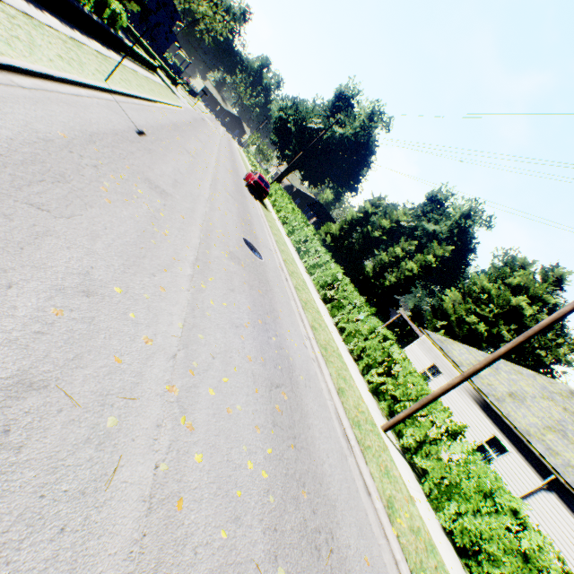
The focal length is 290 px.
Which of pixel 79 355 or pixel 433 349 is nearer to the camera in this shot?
pixel 79 355

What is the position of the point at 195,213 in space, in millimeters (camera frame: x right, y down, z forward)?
(-2633, -2119, 8219)

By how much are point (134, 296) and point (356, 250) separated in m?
41.4

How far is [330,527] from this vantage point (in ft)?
12.4

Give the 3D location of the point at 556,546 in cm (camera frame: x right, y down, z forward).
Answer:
(1058, 1019, 1127)

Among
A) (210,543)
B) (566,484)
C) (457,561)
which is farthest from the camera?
(566,484)

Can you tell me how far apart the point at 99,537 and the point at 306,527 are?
96.8 inches

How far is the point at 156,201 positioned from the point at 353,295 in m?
10.2

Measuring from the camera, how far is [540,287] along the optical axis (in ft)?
130

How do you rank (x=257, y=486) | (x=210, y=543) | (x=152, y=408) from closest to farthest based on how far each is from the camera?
(x=210, y=543)
(x=152, y=408)
(x=257, y=486)

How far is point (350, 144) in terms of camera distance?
54.5m

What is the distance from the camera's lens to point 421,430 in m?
8.27

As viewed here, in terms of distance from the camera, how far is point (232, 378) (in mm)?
4258

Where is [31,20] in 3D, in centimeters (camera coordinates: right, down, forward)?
(-696, -727, 782)

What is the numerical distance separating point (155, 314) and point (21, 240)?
1.56 meters

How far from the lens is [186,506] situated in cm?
246

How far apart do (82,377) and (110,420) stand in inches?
17.9

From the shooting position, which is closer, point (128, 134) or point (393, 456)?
point (393, 456)

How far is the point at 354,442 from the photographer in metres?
6.03

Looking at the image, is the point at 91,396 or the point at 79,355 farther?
the point at 79,355

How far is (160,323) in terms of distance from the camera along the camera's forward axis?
379 centimetres

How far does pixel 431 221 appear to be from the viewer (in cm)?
5528

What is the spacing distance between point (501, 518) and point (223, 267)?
27.4 ft
